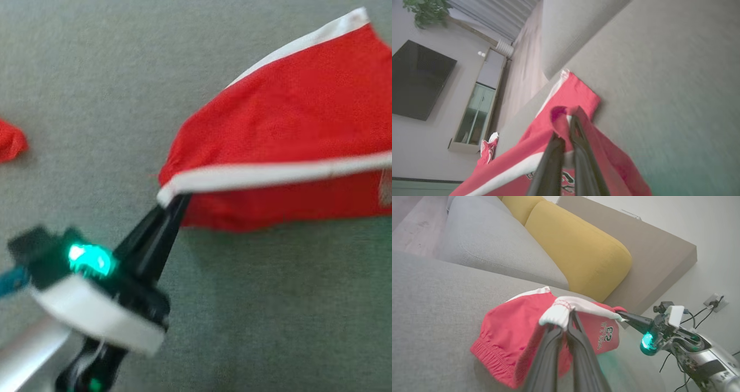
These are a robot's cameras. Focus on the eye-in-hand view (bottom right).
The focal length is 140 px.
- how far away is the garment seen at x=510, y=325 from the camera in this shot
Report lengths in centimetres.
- about 22.2 centimetres
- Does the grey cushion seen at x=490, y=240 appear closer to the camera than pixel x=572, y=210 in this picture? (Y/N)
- Y
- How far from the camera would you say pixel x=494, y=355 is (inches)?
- about 6.4 inches
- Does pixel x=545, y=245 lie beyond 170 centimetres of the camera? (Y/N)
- N
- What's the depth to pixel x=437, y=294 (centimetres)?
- about 20.7 centimetres
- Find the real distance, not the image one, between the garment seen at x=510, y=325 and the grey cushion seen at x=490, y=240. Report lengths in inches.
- about 19.1 inches
